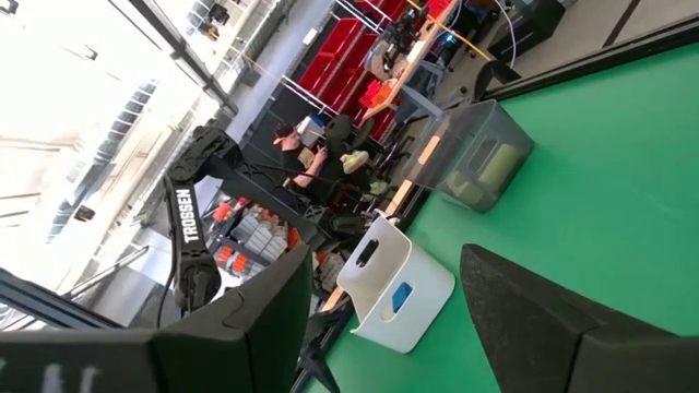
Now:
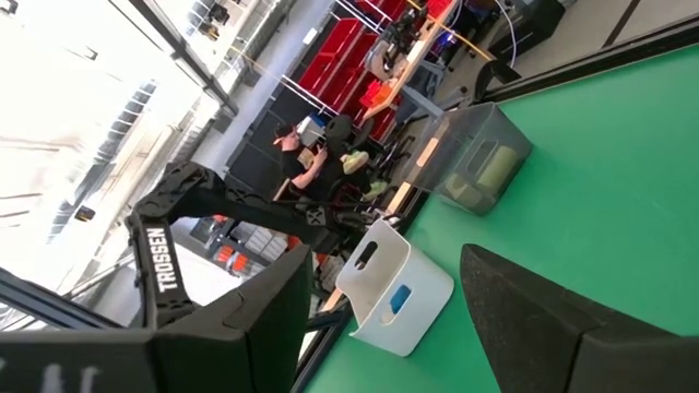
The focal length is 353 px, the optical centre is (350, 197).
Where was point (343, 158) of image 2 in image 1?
[343, 158]
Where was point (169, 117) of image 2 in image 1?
[169, 117]
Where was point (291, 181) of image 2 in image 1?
[291, 180]
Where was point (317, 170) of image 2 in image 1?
[316, 170]
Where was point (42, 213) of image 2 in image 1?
[41, 213]
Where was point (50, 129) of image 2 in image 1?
[50, 129]
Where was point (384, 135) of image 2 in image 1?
[384, 135]
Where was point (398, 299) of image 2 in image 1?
[399, 297]
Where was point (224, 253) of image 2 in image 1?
[224, 253]
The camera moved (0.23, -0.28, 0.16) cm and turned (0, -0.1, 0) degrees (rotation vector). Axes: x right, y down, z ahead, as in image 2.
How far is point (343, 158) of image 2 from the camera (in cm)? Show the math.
In image 1: (343, 158)
Lens distortion: small
Corrected for the turn = (343, 158) rotated by (0, 0.1, 0) degrees = (344, 158)
Parallax in x = 344 - 343 = 1 px, too small to triangulate
Depth by eye ≈ 315.5 cm
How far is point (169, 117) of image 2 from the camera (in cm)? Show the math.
In image 1: (169, 117)
Lens distortion: small
Corrected for the turn = (169, 117) rotated by (0, 0.1, 0) degrees = (170, 117)
Parallax in x = 170 - 169 = 1 px, too small to triangulate
Depth by eye ≈ 374.0 cm
